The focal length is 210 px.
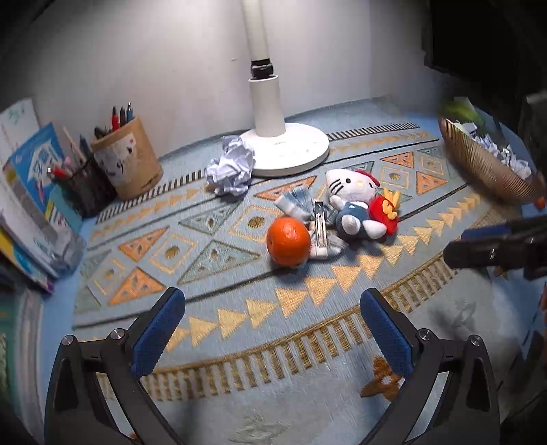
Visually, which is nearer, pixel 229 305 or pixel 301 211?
pixel 229 305

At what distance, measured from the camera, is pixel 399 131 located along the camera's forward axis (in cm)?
34.0

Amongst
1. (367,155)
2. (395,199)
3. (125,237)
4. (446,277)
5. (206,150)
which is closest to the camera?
(446,277)

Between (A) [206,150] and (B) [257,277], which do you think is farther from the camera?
(A) [206,150]

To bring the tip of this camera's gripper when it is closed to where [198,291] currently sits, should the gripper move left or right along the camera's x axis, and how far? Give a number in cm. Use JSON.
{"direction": "left", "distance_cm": 6.7}

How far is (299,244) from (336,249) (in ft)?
0.147

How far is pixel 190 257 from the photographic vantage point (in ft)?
0.681

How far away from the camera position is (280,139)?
1.024 ft

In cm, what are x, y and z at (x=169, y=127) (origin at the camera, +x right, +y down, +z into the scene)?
(-18.6, -18.5, 32.2)

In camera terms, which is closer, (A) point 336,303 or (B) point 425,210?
(A) point 336,303

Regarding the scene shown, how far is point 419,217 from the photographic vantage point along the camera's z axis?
0.199 meters

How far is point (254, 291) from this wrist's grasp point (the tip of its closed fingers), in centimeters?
5.0

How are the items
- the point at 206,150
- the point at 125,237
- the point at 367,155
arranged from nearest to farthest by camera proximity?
the point at 125,237 < the point at 367,155 < the point at 206,150

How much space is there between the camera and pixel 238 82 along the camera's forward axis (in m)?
0.304

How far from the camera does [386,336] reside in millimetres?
74

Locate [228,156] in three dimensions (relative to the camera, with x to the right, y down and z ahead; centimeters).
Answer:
(-5.2, -8.8, 24.3)

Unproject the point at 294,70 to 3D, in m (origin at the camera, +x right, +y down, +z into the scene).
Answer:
(0.045, -0.298, 0.311)

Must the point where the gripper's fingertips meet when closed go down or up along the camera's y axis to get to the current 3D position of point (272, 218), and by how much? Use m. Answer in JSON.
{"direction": "up", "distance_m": 0.046}

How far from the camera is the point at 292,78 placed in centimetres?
32.4

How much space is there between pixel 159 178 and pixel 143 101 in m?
0.149

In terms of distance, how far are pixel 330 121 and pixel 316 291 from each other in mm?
355

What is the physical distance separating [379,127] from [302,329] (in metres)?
0.405

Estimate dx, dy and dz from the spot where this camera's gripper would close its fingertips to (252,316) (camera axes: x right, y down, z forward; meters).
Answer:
(-0.015, 0.036, 0.029)

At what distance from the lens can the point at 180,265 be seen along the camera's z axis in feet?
0.662

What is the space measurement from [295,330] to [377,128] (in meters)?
0.400

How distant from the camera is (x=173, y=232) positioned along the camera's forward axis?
9.21 inches

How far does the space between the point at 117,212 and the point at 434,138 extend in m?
0.636
